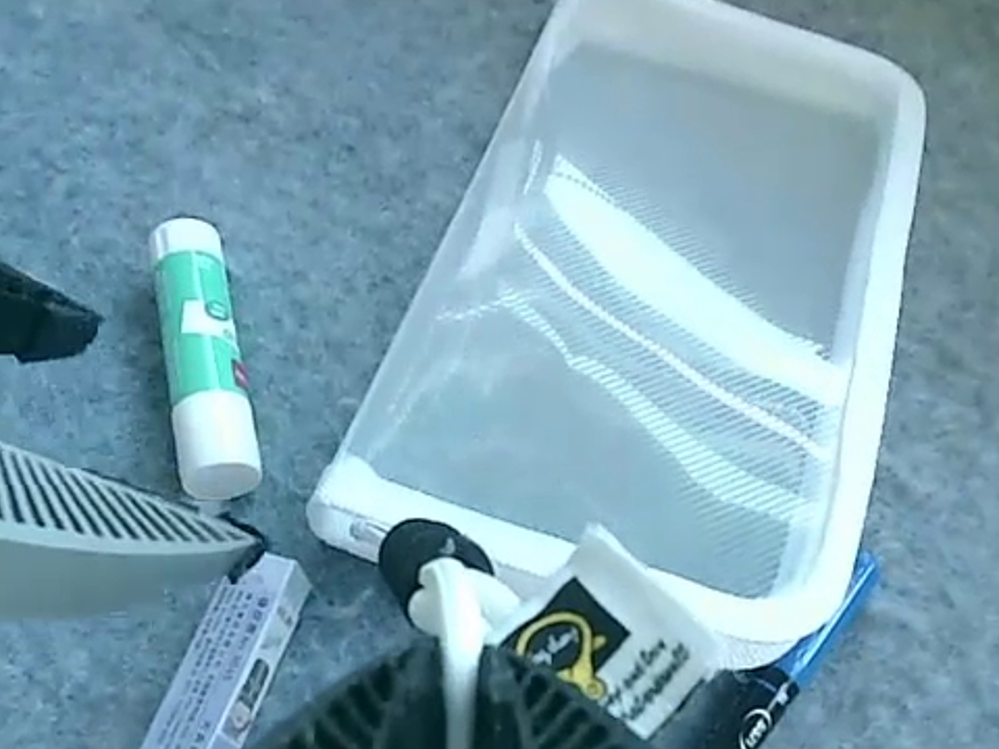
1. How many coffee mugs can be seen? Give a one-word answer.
Zero
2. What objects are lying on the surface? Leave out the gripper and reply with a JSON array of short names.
["glue stick", "white mesh pouch", "blue pen", "small printed box"]
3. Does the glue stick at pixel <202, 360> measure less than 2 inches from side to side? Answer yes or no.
Yes.
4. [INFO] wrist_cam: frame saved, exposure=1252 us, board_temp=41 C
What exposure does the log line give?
The log line gives an exposure of 1252 us.
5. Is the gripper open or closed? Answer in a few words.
It looks open.
